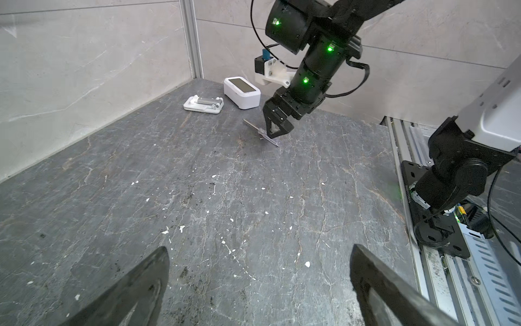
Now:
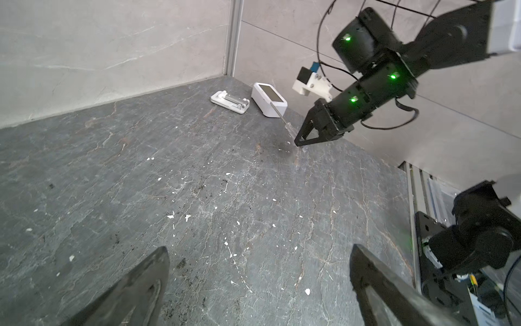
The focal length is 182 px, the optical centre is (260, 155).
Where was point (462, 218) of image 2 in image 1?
[438, 160]
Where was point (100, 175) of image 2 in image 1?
[88, 212]
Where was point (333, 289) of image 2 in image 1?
[331, 255]
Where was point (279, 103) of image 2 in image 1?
[252, 93]
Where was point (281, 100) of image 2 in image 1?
[253, 89]
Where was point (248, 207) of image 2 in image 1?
[239, 202]
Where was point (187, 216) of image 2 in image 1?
[181, 227]
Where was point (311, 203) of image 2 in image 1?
[299, 182]
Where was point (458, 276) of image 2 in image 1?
[446, 211]
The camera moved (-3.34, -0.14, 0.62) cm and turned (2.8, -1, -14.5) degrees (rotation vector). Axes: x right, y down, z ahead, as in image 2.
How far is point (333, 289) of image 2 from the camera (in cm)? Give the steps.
In image 1: (331, 255)
Lens distortion: small, but non-square pixels can throw off triangulation
Estimated depth ~ 26.8 cm
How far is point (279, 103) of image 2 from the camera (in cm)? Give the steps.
In image 1: (252, 93)
Lens distortion: small
Without the rotation = (252, 93) rotated by (-2.8, 1, 14.5) degrees = (270, 103)
Parallax in x = 270 - 279 = -9 px, too small to triangulate
Estimated depth ~ 57.2 cm
